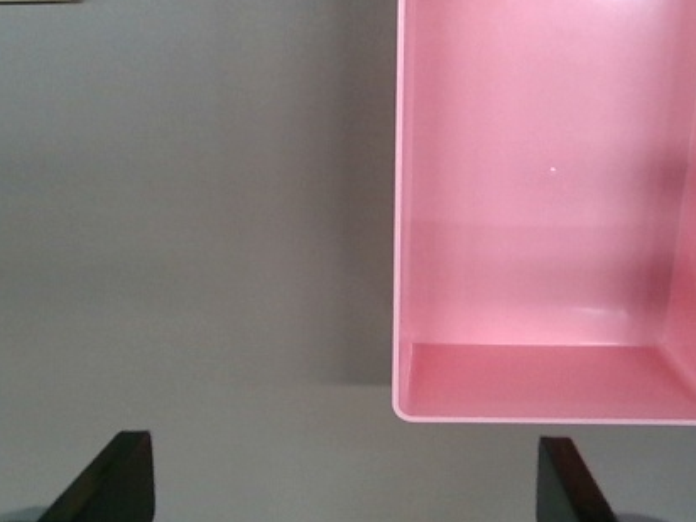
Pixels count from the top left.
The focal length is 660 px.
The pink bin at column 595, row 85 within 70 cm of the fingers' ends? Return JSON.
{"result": true}
